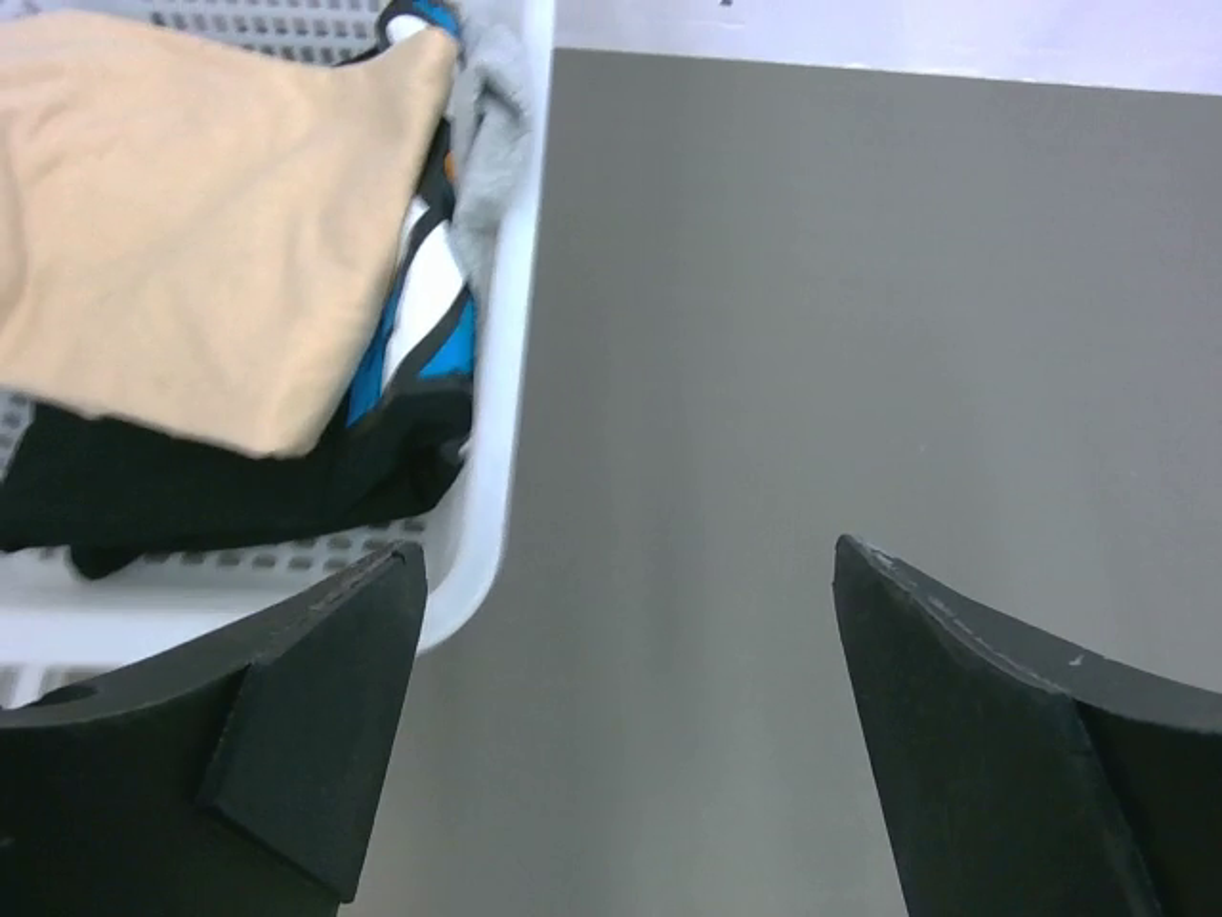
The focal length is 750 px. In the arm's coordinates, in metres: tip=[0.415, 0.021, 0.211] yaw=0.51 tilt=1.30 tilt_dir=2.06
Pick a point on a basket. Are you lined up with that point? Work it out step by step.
Basket: at (69, 629)
Going straight down, the gripper lands at: (596, 686)
Offset right in the image ≈ -0.173 m
Offset up in the image ≈ 0.003 m
Image right, in the arm's axes = (cos(yaw), sin(yaw)) = (cos(0.51), sin(0.51)) = (0.873, 0.488)
Image up, in the arm's axes = (-sin(yaw), cos(yaw)) = (-0.488, 0.873)
Move = offset right * image right + offset up * image up = -0.173 * (0.873, 0.488) + 0.003 * (-0.488, 0.873) = (-0.152, -0.082) m
New position = tip + move = (0.415, 0.021) + (-0.152, -0.082) = (0.263, -0.061) m
Length of the move = sqrt((-0.152)^2 + (-0.082)^2) = 0.173 m
Lined up (within 0.02 m)? 0.173 >= 0.02, so no
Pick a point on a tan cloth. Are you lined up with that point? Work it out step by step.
Tan cloth: at (205, 195)
Going straight down, the gripper lands at: (596, 686)
Offset right in the image ≈ -0.178 m
Offset up in the image ≈ 0.192 m
Image right, in the arm's axes = (cos(yaw), sin(yaw)) = (cos(0.51), sin(0.51)) = (0.873, 0.488)
Image up, in the arm's axes = (-sin(yaw), cos(yaw)) = (-0.488, 0.873)
Move = offset right * image right + offset up * image up = -0.178 * (0.873, 0.488) + 0.192 * (-0.488, 0.873) = (-0.249, 0.081) m
New position = tip + move = (0.415, 0.021) + (-0.249, 0.081) = (0.166, 0.102) m
Length of the move = sqrt((-0.249)^2 + 0.081^2) = 0.262 m
Lined up (within 0.02 m)? 0.262 >= 0.02, so no
